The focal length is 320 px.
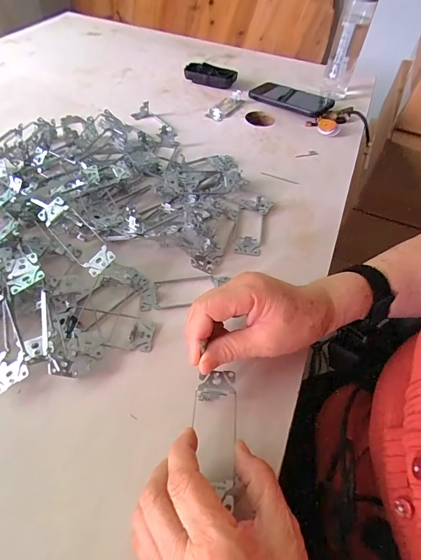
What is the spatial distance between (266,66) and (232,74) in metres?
0.191

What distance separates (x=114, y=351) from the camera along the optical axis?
0.316m

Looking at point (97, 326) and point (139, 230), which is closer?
point (97, 326)

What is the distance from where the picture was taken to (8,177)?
43.2 cm

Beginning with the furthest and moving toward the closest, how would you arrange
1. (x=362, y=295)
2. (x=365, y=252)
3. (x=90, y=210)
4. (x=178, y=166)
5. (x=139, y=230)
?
(x=365, y=252), (x=178, y=166), (x=90, y=210), (x=139, y=230), (x=362, y=295)

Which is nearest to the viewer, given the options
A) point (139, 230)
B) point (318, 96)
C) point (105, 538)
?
point (105, 538)

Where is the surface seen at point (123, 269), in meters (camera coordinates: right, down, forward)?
(-0.096, -0.011, 0.353)

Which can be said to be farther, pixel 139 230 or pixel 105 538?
pixel 139 230

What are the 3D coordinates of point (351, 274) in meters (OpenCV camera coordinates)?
(0.137, -0.006, 0.313)

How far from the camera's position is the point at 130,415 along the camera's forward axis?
28.6 centimetres

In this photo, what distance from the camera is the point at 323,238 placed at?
425mm

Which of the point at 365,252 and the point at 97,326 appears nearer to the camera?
the point at 97,326

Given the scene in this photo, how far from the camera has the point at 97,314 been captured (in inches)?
13.07

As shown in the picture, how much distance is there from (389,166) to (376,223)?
16.8 cm

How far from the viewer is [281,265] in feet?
1.326

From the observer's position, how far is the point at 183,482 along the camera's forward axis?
0.668ft

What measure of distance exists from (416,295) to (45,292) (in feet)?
1.197

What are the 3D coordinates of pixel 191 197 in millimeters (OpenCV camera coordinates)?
(-27, -114, 446)

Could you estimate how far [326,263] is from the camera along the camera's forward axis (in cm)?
40.4

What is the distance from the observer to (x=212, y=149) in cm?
53.8

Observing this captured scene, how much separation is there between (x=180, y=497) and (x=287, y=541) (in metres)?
0.073

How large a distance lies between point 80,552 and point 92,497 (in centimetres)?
3.3

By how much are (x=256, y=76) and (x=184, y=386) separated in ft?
2.661
